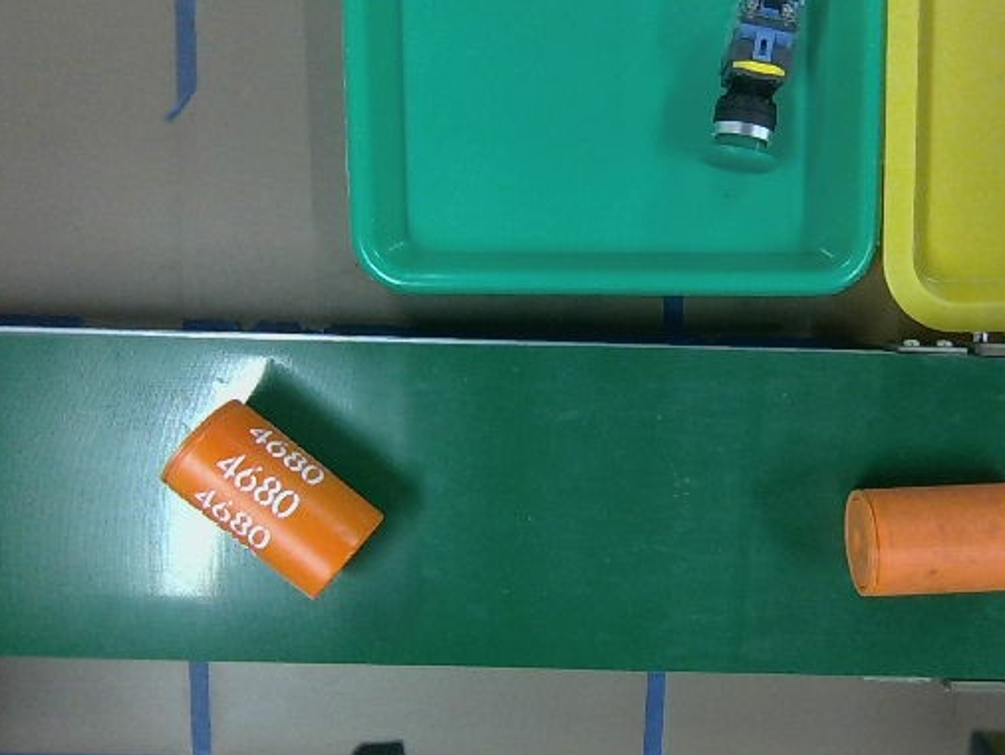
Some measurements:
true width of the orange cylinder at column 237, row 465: 4.5 cm
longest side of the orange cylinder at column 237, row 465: 8.3 cm
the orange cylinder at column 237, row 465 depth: 39.0 cm
